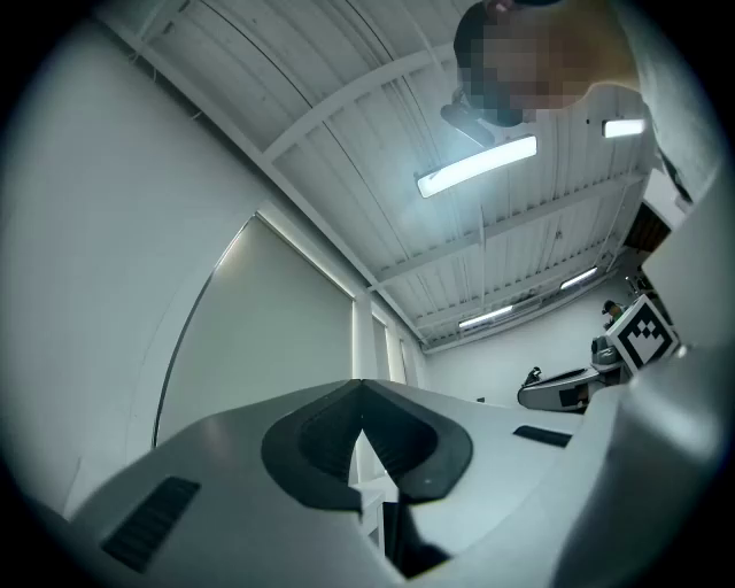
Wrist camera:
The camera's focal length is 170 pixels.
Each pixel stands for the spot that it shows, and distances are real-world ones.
measured distance the spot at pixel <477, 339> to the spot at pixel <381, 284> = 364 cm
the spot at pixel <360, 298> depth estimate = 238 cm
depth offset the spot at pixel <509, 342> relative to the spot at pixel <438, 268> = 119 cm
larger camera distance the spot at pixel <420, 361> or the spot at pixel <438, 260> = the spot at pixel <420, 361>
lens-to-spot at pixel <381, 284> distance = 240 cm
